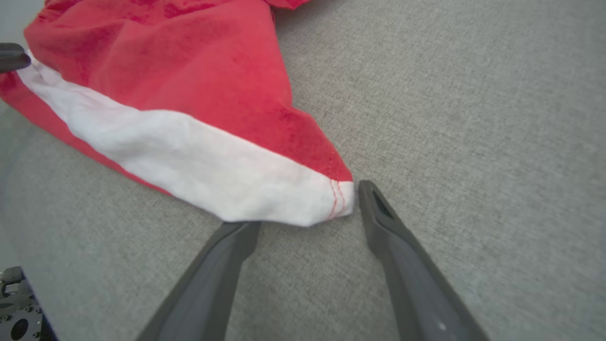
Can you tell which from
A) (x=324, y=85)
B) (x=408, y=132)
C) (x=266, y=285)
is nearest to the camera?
(x=266, y=285)

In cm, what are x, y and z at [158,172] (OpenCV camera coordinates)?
(-5.8, 0.1, 9.4)

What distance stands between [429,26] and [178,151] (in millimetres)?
167

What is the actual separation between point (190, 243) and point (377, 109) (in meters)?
0.109

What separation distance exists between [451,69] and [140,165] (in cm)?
16.3

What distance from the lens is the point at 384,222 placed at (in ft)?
0.260

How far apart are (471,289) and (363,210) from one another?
0.045m

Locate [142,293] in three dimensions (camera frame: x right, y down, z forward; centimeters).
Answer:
(-6.8, 5.2, 9.6)

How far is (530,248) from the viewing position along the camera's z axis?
83mm

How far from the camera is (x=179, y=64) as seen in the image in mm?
112

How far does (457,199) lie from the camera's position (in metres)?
0.094

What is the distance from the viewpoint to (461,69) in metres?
0.128

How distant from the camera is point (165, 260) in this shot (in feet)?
0.330

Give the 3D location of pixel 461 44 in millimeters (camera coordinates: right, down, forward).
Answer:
(96, -76, 138)

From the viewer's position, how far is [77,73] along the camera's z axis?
0.447ft

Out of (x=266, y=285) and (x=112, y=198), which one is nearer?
(x=266, y=285)

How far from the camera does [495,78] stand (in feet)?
0.401

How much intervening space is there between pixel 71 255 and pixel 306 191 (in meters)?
0.124

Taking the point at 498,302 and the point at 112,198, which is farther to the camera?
the point at 112,198

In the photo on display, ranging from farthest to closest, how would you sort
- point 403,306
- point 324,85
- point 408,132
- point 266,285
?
point 324,85, point 408,132, point 266,285, point 403,306

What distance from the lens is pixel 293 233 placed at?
3.80 inches

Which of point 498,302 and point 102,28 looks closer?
point 498,302

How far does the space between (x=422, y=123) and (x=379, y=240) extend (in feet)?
0.210
